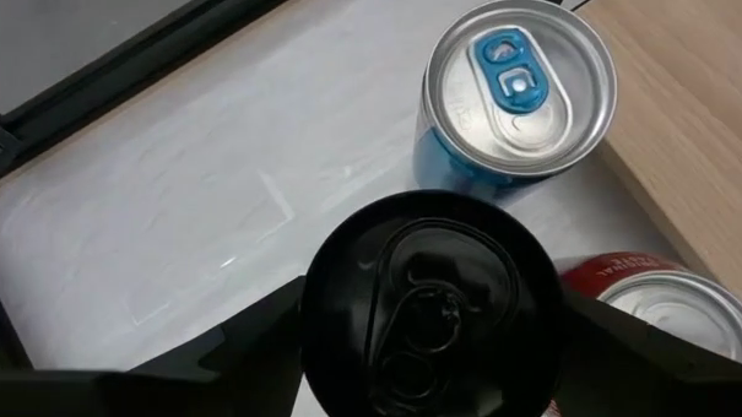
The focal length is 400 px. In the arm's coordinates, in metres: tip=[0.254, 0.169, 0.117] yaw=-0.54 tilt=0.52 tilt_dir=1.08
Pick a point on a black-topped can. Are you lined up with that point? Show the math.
Black-topped can: pixel (429, 319)
Going straight down, the gripper lands at: (414, 291)
Offset right in the picture ~ 0.002 m
Offset up in the picture ~ -0.006 m
Picture right, in the arm's axes = (cos(yaw), sin(yaw)) = (cos(-0.54), sin(-0.54)) = (0.858, -0.514)
Picture up, in the arm's axes = (-sin(yaw), cos(yaw)) = (0.514, 0.858)
Move = offset right * picture right + offset up * picture up = 0.002 * (0.858, -0.514) + (-0.006) * (0.514, 0.858) = (-0.001, -0.006) m
New position = tip + move = (0.254, 0.169) + (-0.001, -0.006) = (0.253, 0.163) m
Distance to move = sqrt((-0.001)**2 + (-0.006)**2) = 0.006 m
Lined up (within 0.02 m)? 0.006 < 0.02, so yes
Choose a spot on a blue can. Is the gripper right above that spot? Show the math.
Blue can: pixel (519, 88)
Going straight down, the gripper lands at: (414, 291)
Offset right in the picture ~ 0.030 m
Offset up in the picture ~ 0.054 m
Picture right, in the arm's axes = (cos(yaw), sin(yaw)) = (cos(-0.54), sin(-0.54)) = (0.858, -0.514)
Picture up, in the arm's axes = (-sin(yaw), cos(yaw)) = (0.514, 0.858)
Move = offset right * picture right + offset up * picture up = 0.030 * (0.858, -0.514) + 0.054 * (0.514, 0.858) = (0.053, 0.031) m
New position = tip + move = (0.254, 0.169) + (0.053, 0.031) = (0.307, 0.200) m
Distance to move = sqrt(0.053**2 + 0.031**2) = 0.061 m
Lined up (within 0.02 m)? 0.061 >= 0.02, so no
